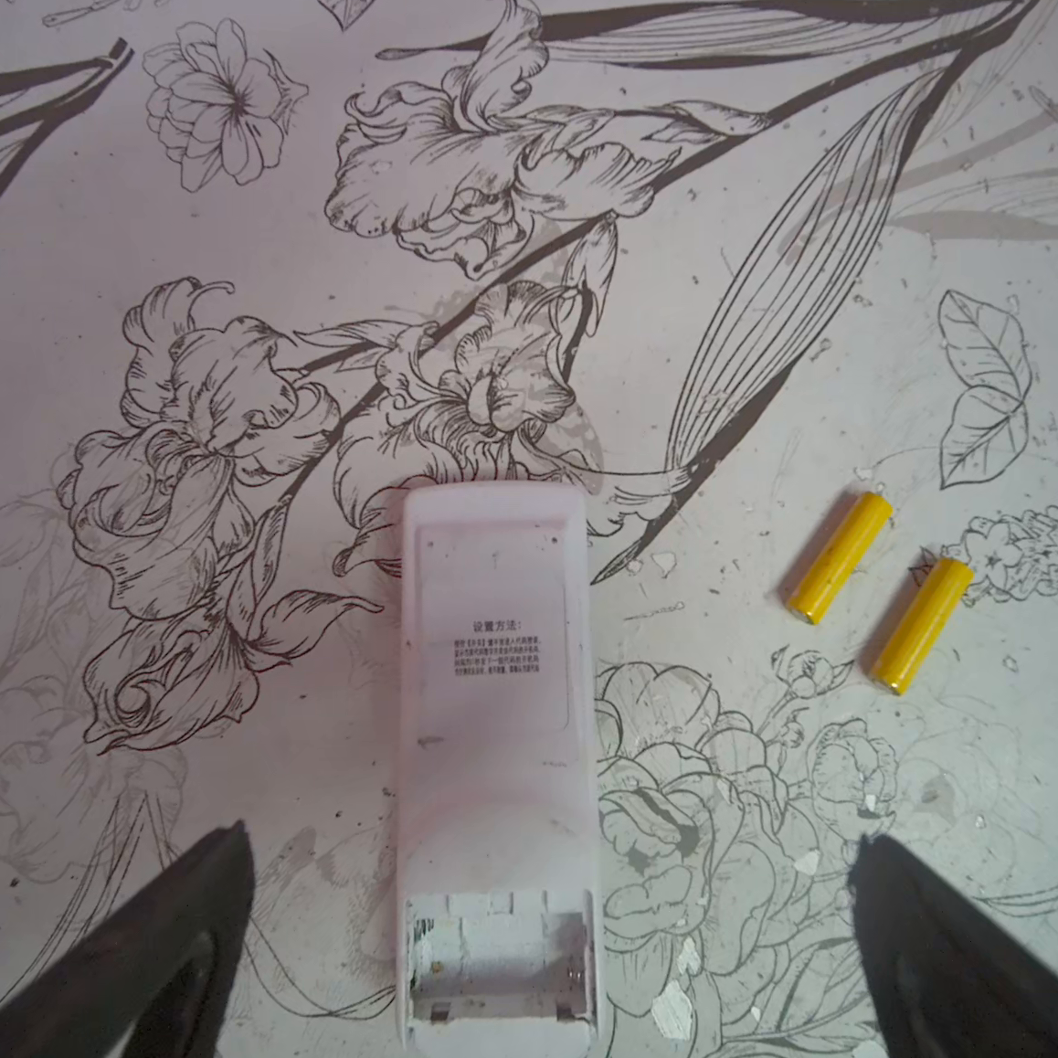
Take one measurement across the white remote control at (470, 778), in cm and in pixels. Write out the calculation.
Physical size ≈ 5.5 cm
Opposite edges: (395, 779), (594, 778)
Size in pixels = sqrt((594 - 395)^2 + (779 - 778)^2) = 199 px
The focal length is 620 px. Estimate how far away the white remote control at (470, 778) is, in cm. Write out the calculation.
Distance from the camera = focal length * physical size / size in pixels = 620 * 5.5 / 199 = 17.1 cm
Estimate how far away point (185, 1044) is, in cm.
8.1
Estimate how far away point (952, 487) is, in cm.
20.1
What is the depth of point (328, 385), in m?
0.20
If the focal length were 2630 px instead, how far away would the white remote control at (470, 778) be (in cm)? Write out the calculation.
Distance from the camera = focal length * physical size / size in pixels = 2630 * 5.5 / 199 = 72.7 cm
